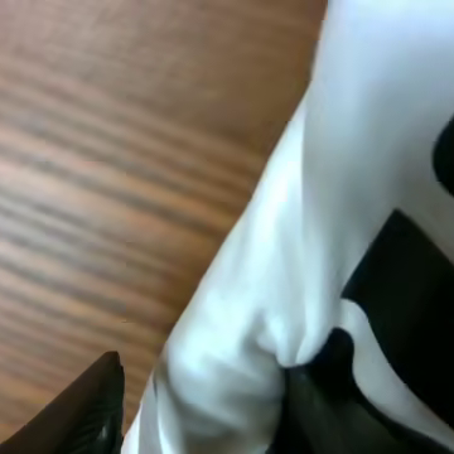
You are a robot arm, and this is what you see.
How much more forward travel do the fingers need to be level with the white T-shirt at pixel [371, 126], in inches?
I'd say 0.3 inches.
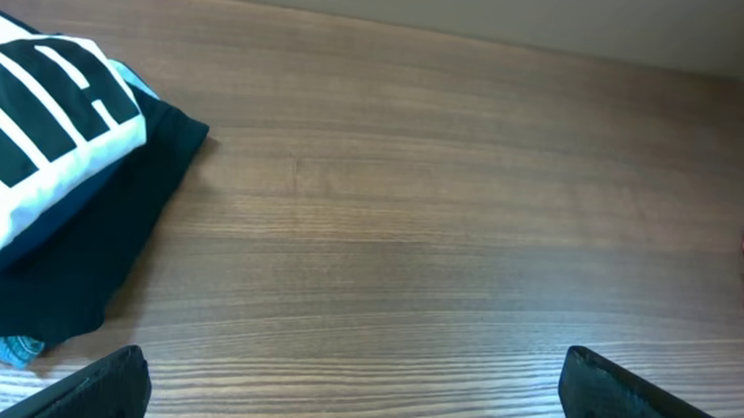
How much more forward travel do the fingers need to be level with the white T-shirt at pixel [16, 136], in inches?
I'd say 7.2 inches.
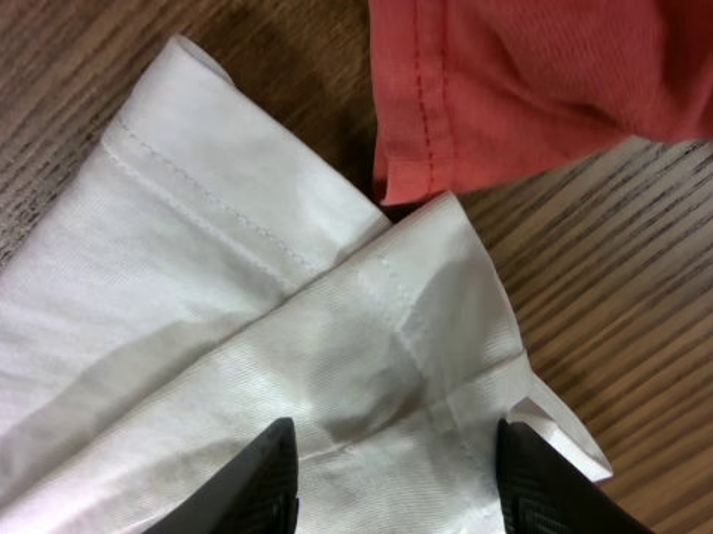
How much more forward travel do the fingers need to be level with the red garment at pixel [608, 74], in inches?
I'd say 0.3 inches.
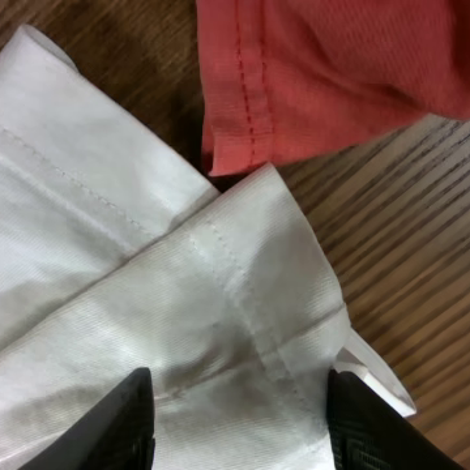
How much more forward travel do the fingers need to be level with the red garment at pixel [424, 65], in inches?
I'd say 0.4 inches.
